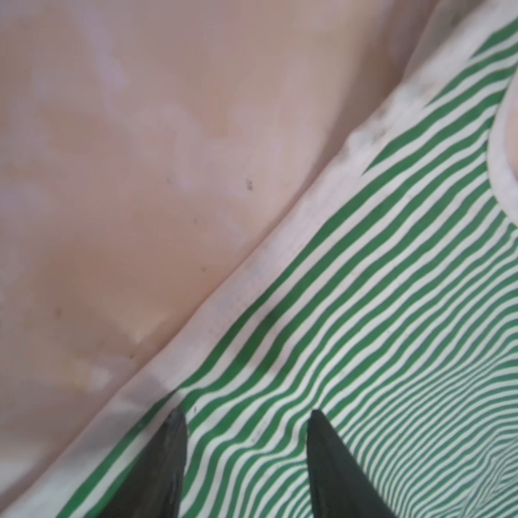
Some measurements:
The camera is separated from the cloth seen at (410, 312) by 127 mm.
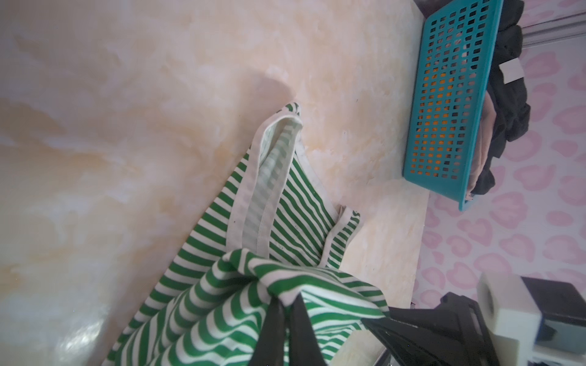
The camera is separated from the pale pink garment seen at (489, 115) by 295 mm.
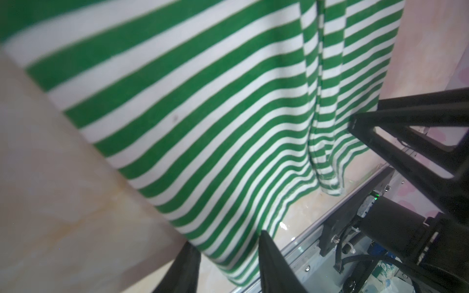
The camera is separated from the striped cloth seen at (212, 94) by 57 mm.
